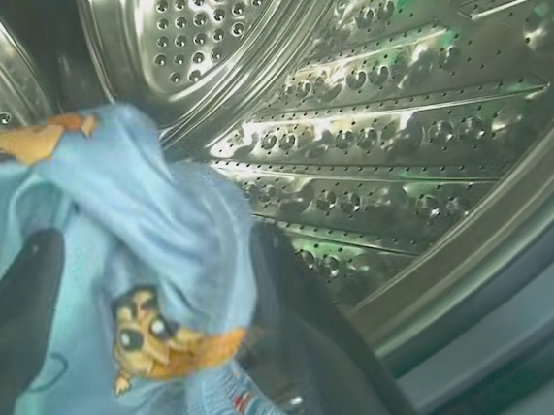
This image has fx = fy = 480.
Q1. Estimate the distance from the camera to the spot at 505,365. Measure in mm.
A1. ~137 mm

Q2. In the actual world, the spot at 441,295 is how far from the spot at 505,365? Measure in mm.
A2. ~24 mm

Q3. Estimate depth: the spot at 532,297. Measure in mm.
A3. ~137 mm

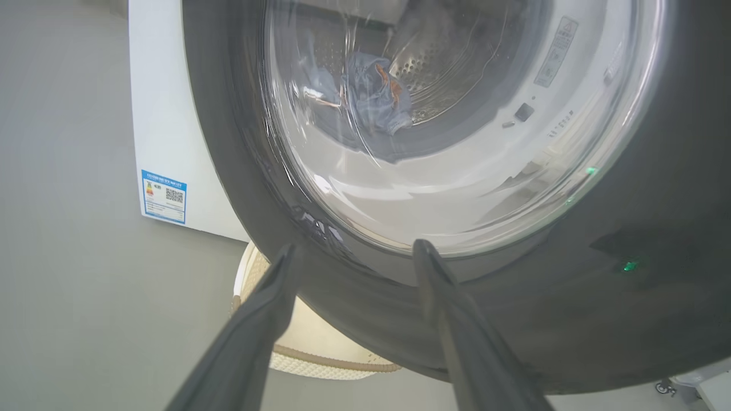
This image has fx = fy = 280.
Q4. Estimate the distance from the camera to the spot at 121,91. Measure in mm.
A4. ~701 mm

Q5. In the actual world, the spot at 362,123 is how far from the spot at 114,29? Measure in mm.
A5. ~1023 mm

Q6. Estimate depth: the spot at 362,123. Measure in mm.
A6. ~465 mm

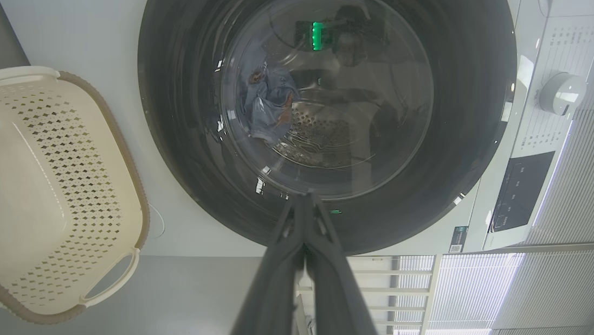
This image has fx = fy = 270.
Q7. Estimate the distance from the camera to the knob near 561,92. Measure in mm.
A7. ~325 mm

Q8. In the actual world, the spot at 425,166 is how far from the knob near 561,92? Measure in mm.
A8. ~204 mm

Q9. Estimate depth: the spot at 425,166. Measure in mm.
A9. ~379 mm

